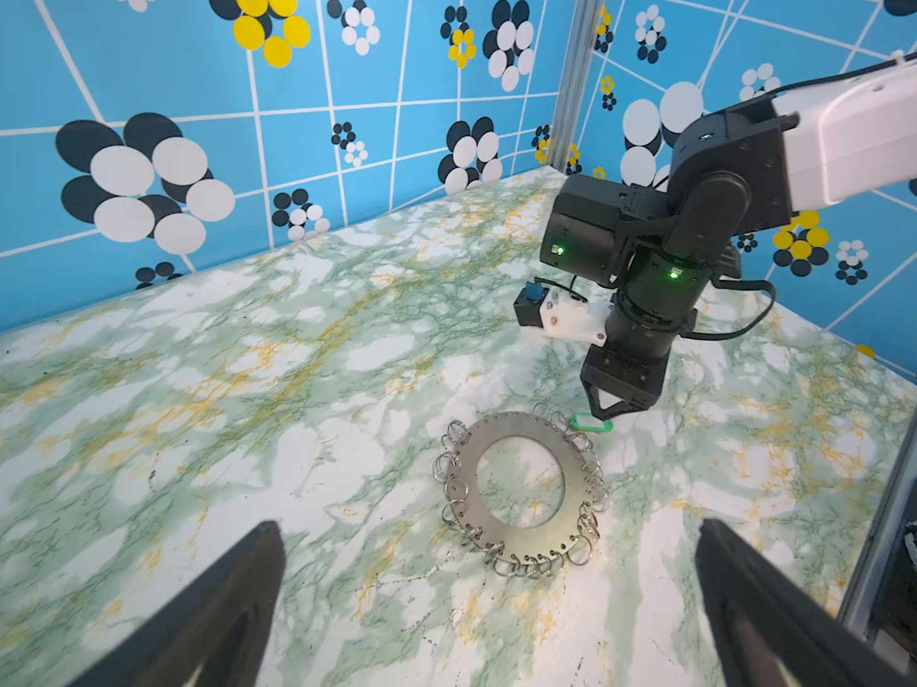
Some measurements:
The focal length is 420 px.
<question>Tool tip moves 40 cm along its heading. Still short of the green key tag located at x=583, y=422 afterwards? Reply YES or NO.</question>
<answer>NO</answer>
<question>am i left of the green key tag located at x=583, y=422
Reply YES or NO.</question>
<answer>YES</answer>
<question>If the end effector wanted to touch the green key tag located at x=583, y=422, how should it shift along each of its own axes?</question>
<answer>11.3 cm to the right, 22.6 cm down and 29.3 cm forward</answer>
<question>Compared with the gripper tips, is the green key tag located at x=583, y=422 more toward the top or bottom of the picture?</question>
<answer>top</answer>
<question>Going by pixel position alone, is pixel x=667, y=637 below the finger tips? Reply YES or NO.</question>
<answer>YES</answer>
